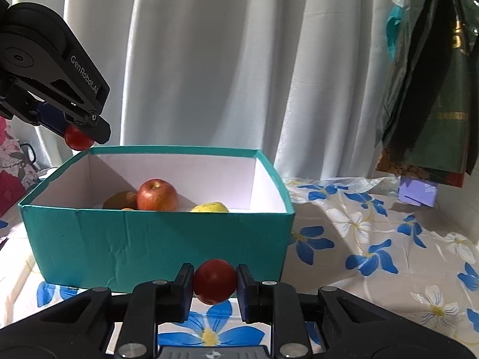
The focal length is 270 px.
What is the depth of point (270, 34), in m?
0.454
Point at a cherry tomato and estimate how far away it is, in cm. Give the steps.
Location: (214, 278)
Edges: (214, 259), (214, 304)
Apparent size = 304 - 259 = 45 px
True size: about 2.2 cm
Depth = focal length * true size / apparent size = 270 * 2.2 / 45 = 13.2 cm
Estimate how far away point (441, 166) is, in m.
0.291
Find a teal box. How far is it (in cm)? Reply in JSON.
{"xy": [84, 245], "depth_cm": 25.4}
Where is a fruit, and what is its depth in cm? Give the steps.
Location: (155, 194)
Edges: (136, 194), (177, 194)
Apparent size = 177 - 136 = 41 px
True size: about 6.2 cm
Depth = focal length * true size / apparent size = 270 * 6.2 / 41 = 40.8 cm
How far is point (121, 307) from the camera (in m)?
0.086
